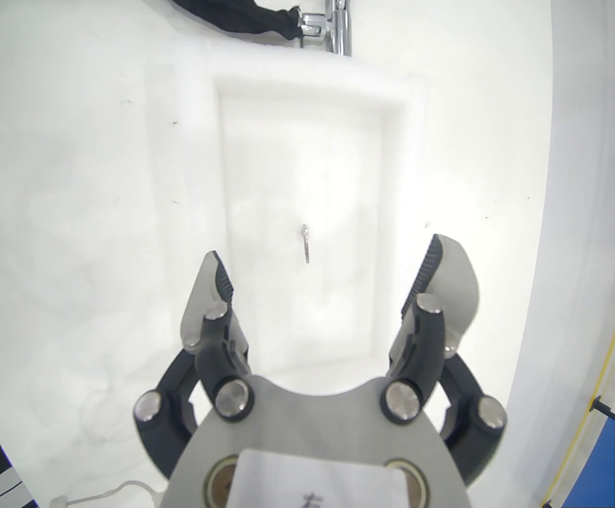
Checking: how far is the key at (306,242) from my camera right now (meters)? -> 0.187
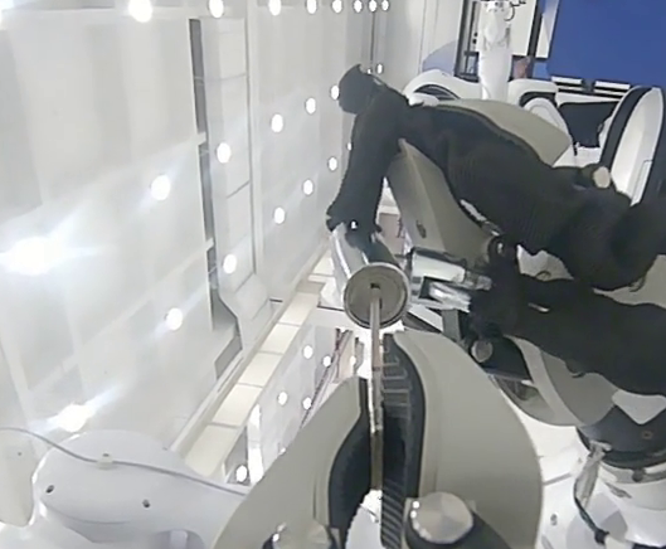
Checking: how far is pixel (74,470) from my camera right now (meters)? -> 0.462
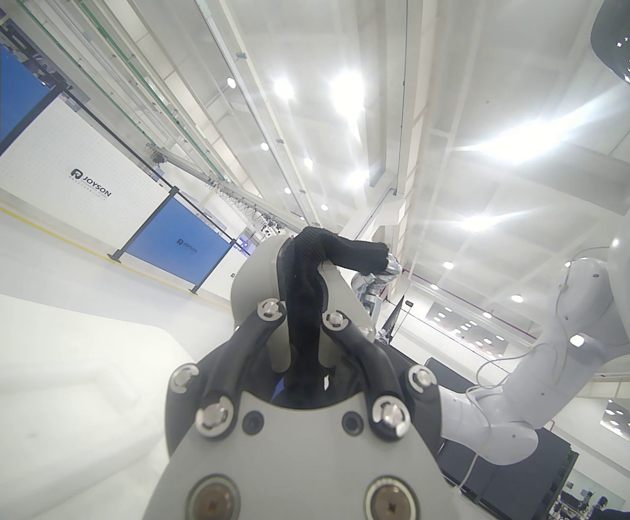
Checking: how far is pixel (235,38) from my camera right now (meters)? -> 3.297
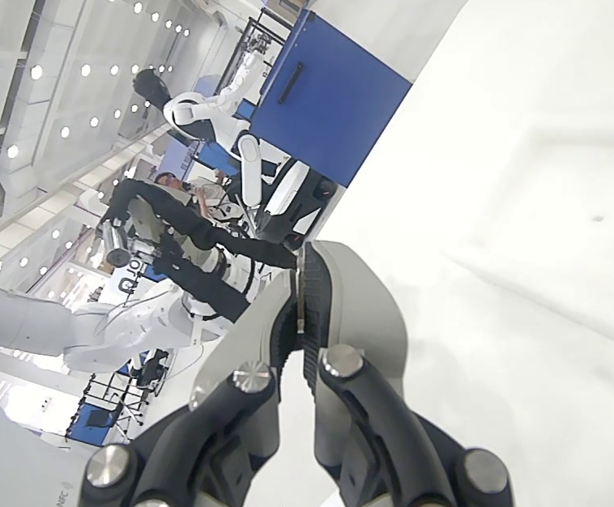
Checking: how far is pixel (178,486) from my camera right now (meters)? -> 0.062
